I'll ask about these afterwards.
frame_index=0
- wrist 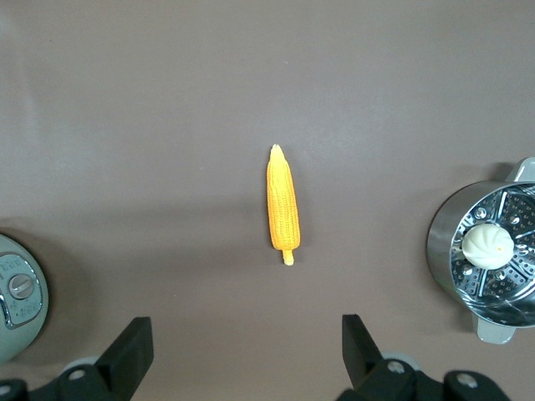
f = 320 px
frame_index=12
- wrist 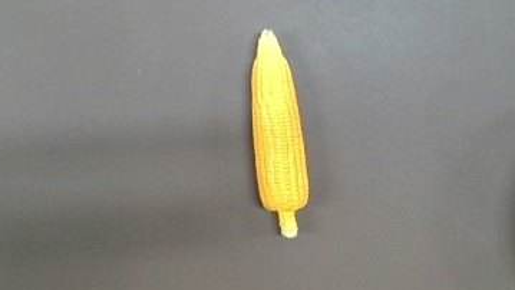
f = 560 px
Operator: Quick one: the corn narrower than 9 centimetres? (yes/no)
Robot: yes
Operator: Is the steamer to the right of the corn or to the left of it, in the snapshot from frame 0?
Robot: right
